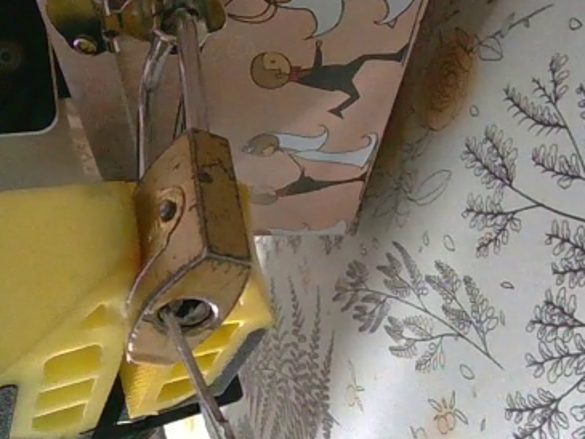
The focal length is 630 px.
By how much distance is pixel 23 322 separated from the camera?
0.096 m

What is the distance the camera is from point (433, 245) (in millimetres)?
191

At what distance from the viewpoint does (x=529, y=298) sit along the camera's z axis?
0.148 meters

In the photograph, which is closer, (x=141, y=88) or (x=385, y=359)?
(x=141, y=88)

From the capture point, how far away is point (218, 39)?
0.144 metres

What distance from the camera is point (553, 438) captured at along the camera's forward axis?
13.5 cm

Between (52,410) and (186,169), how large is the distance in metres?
0.060

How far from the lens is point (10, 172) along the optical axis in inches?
6.56

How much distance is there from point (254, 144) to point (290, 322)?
5.74 inches

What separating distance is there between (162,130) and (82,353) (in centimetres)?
6.8

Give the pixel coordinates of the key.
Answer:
(207,401)

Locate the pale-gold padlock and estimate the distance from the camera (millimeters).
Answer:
(191, 244), 84 millimeters

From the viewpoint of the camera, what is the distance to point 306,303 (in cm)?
29.2

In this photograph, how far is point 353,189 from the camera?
217 mm

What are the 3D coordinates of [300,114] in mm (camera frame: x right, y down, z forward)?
(2, -28, 175)

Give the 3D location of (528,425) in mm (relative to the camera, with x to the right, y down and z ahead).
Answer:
(53, 47, 143)

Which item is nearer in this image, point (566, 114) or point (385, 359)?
point (566, 114)

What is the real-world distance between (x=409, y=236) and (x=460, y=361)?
0.049 m

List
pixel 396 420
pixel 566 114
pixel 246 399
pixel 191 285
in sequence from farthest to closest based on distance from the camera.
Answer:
pixel 246 399
pixel 396 420
pixel 566 114
pixel 191 285
